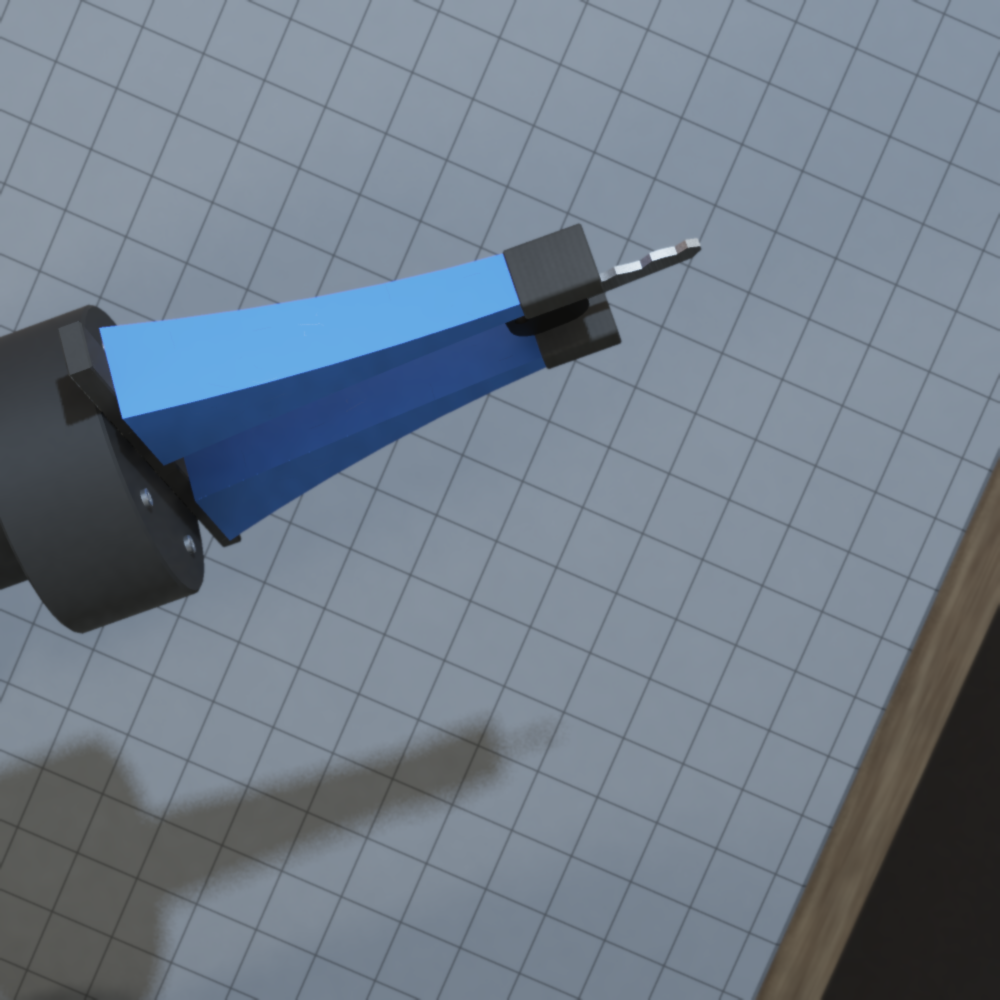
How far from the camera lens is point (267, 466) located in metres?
0.601

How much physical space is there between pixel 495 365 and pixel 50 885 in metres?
0.376

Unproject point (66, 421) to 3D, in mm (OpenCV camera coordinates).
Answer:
(-104, -19, 558)

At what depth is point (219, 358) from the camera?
22.10 inches

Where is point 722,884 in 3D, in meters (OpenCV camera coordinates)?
(0.085, 0.146, 0.880)

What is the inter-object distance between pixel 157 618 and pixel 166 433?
1.049ft

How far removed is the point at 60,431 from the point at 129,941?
37.5cm

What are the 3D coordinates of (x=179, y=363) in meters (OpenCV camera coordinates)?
(-0.077, -0.033, 0.559)

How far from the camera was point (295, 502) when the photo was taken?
87.2cm

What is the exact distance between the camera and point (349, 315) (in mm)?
569

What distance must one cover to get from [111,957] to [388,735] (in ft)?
0.446

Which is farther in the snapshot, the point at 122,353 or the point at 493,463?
the point at 493,463

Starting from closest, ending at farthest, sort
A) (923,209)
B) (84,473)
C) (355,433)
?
(84,473) → (355,433) → (923,209)

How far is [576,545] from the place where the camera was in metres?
0.872

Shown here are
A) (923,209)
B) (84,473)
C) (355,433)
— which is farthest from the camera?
(923,209)

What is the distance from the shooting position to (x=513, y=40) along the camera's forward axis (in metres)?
0.861

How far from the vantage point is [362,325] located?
22.35 inches

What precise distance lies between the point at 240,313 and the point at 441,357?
61mm

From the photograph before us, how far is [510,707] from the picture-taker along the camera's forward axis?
2.875 feet

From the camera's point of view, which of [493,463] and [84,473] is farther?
[493,463]

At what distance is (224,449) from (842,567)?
0.337 meters

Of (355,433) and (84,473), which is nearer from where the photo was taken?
(84,473)

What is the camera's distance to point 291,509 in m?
0.872
